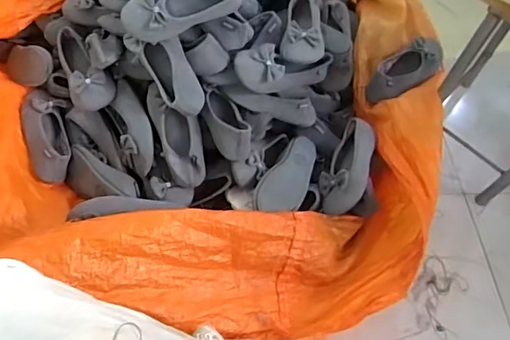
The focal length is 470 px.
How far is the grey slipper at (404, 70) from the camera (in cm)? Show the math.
Edge pixels: (365, 98), (441, 46)
Actual size across the view ≈ 22.4 cm
Apparent size = sqrt((441 - 365)^2 + (98 - 46)^2) = 92 px
Depth = focal length * actual size / apparent size = 470 * 22.4 / 92 = 114.4 cm
